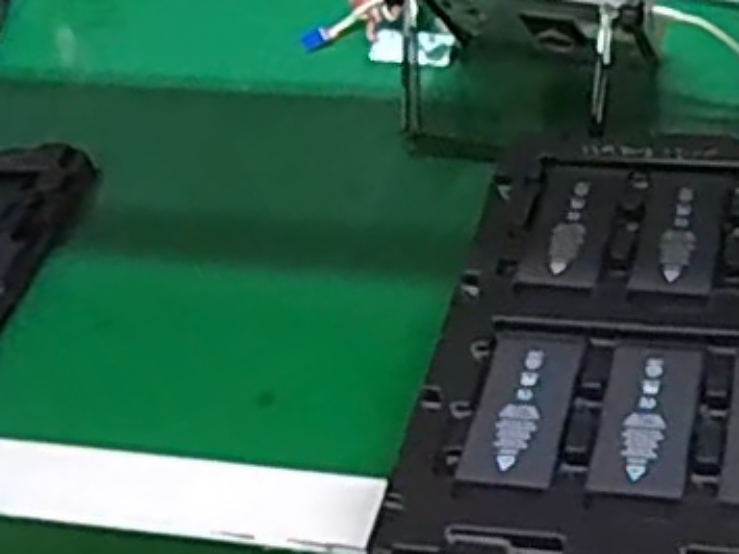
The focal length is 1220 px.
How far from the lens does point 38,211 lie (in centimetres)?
80.3

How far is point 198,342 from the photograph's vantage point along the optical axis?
705mm

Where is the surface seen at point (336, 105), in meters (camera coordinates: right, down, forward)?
(-0.017, -0.110, 0.800)

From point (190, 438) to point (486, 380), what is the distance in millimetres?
159

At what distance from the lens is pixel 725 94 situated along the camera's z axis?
0.743 m

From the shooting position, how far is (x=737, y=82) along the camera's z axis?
74.5 centimetres

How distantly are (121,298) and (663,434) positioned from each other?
340mm

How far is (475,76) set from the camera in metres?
0.842

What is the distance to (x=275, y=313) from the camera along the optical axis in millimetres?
704

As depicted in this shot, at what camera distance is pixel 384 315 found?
0.678 m

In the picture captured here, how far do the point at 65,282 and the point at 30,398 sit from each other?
0.284 feet

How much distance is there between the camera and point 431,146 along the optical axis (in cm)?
75.4

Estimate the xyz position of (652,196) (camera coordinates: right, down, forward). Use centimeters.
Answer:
(15.3, -4.3, 64.6)

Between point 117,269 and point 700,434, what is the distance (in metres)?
0.375

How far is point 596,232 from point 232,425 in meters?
0.209

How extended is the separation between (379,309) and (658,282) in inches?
6.21

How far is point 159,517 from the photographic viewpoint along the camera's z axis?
2.051ft

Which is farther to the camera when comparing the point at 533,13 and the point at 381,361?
the point at 533,13

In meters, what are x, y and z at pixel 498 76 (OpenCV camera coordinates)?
(0.090, -0.138, 0.840)
